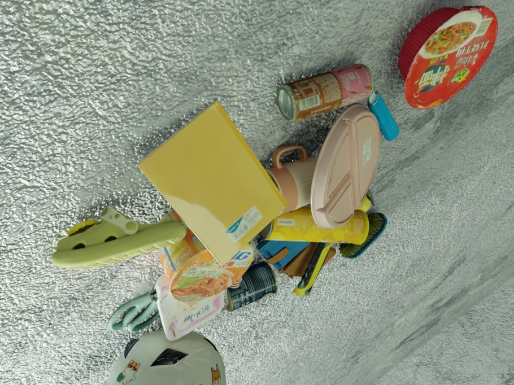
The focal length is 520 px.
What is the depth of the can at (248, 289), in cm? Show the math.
Edge pixels: (226, 294), (274, 274)
True size across the line of sight: about 10.9 cm
Apparent size = sqrt((274 - 226)^2 + (294 - 274)^2) = 52 px
Distance = focal length * true size / apparent size = 520 * 10.9 / 52 = 109.0 cm
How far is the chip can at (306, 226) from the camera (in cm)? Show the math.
Edge pixels: (264, 227), (368, 232)
True size across the line of sight: about 20.1 cm
Apparent size = sqrt((368 - 264)^2 + (232 - 227)^2) = 104 px
Distance = focal length * true size / apparent size = 520 * 20.1 / 104 = 100.5 cm
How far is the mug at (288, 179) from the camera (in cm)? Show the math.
Edge pixels: (290, 145), (290, 211)
True size across the line of sight: about 11.6 cm
Apparent size = 211 - 145 = 66 px
Distance = focal length * true size / apparent size = 520 * 11.6 / 66 = 91.4 cm
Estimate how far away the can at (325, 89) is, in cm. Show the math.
Edge pixels: (277, 106), (371, 78)
True size across the line of sight: about 15.0 cm
Apparent size = sqrt((371 - 277)^2 + (106 - 78)^2) = 98 px
Distance = focal length * true size / apparent size = 520 * 15.0 / 98 = 79.6 cm
